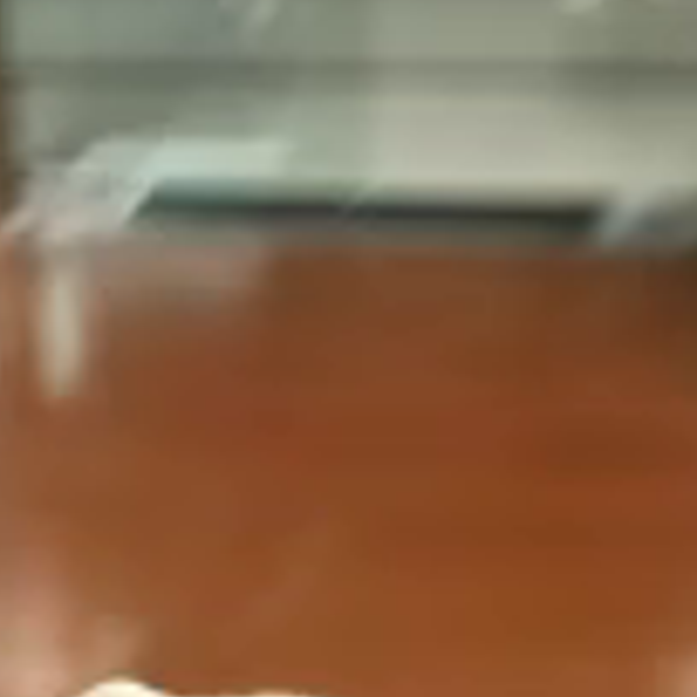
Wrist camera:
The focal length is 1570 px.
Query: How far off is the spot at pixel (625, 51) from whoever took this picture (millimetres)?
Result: The spot at pixel (625, 51) sits about 1370 mm away.
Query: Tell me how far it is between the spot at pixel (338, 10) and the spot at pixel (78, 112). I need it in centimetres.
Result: Close to 26.0 cm.
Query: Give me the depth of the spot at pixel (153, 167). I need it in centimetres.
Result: 147.4 cm from the camera.
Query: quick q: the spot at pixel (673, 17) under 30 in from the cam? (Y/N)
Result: N
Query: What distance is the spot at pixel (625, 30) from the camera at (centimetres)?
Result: Around 136.2 cm.
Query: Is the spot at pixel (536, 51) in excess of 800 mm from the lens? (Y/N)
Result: Y
